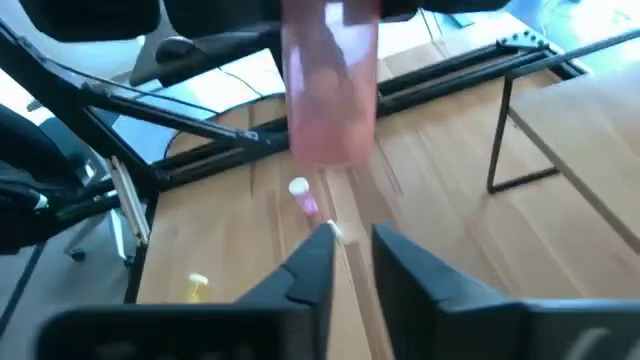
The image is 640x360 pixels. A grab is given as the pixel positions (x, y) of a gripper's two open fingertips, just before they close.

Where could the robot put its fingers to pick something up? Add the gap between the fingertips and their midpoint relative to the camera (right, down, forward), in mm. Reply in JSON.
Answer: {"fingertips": [[290, 206], [318, 190]], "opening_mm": 46, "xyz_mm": [-32, 26, 465]}

